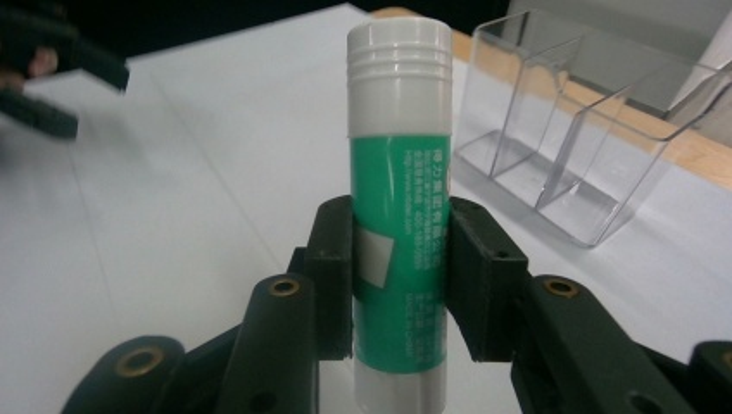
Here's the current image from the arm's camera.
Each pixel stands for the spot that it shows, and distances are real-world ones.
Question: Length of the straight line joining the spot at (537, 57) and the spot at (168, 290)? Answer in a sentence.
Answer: From the spot at (537, 57) to the spot at (168, 290) it is 10.0 inches.

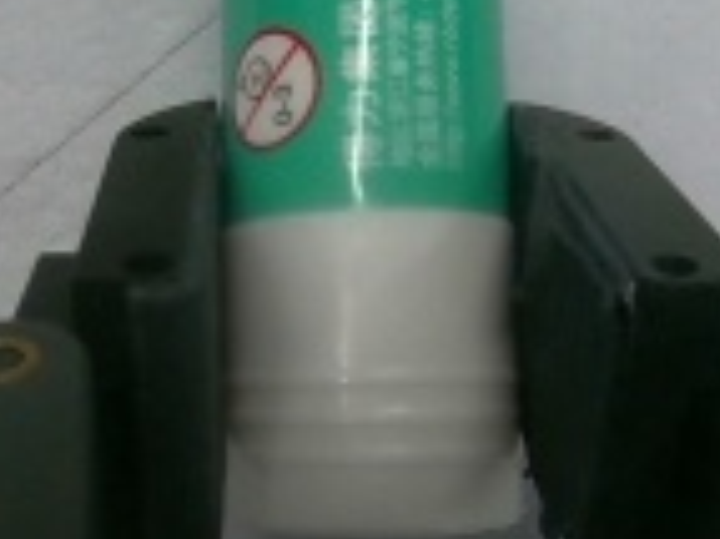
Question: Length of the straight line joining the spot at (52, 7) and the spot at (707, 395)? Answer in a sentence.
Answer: From the spot at (52, 7) to the spot at (707, 395) it is 2.9 inches.

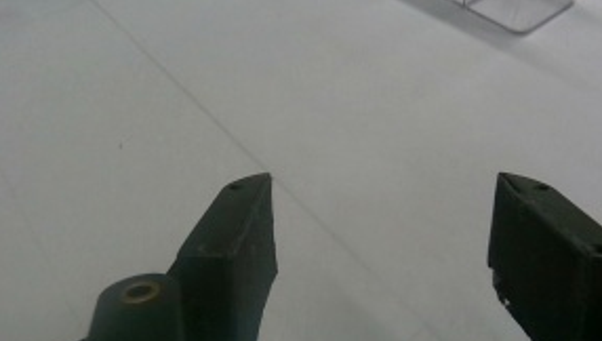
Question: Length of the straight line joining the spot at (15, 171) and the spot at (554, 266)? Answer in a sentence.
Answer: From the spot at (15, 171) to the spot at (554, 266) it is 9.1 inches.

